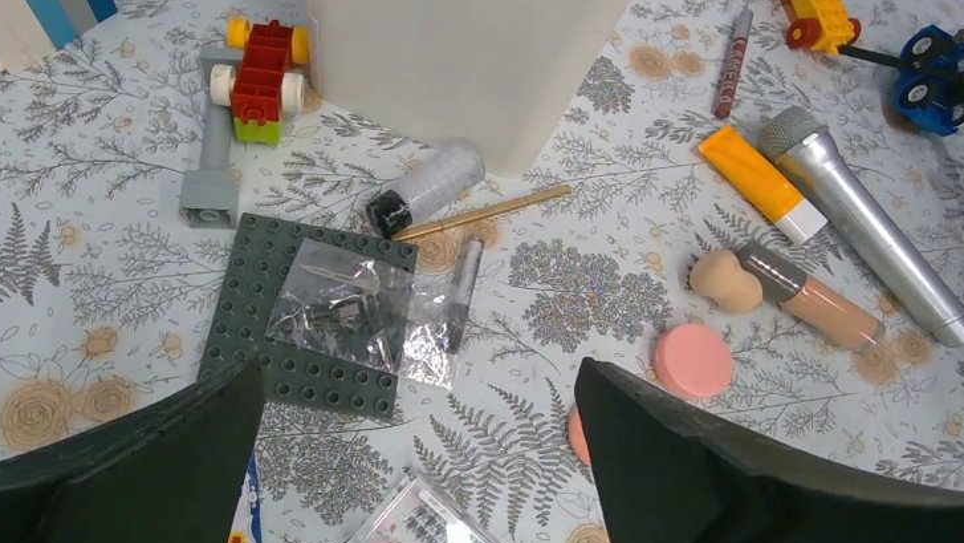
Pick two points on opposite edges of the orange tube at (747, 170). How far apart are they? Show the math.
Real size ≈ 11.7 cm
Edges: (711, 136), (814, 234)
Size in pixels = sqrt((814 - 711)^2 + (234 - 136)^2) = 142 px
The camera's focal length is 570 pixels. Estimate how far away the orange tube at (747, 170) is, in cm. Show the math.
Distance = focal length * real size / size in pixels = 570 * 11.7 / 142 = 47.0 cm
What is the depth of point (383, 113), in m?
0.44
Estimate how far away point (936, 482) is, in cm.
42.7
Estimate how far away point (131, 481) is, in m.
0.09
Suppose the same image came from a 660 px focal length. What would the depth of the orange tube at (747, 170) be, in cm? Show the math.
Distance = focal length * real size / size in pixels = 660 * 11.7 / 142 = 54.4 cm
